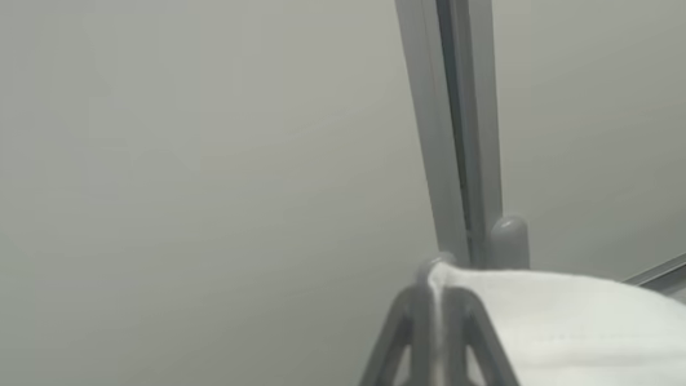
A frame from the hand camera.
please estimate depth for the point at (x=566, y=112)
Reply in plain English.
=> I'd say 513 millimeters.
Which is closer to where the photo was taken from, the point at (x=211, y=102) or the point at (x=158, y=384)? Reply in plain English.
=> The point at (x=211, y=102).
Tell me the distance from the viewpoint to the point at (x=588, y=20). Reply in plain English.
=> Roughly 469 millimeters from the viewpoint.
